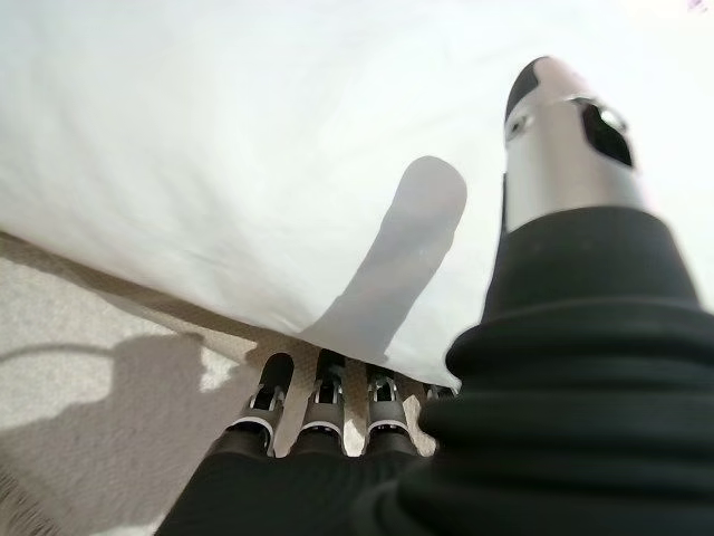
camera-to-point (11, 516) distance	5.5 in
point (97, 520) distance to camera	5.8 in
true distance point (11, 516) to point (97, 520)	1.4 in
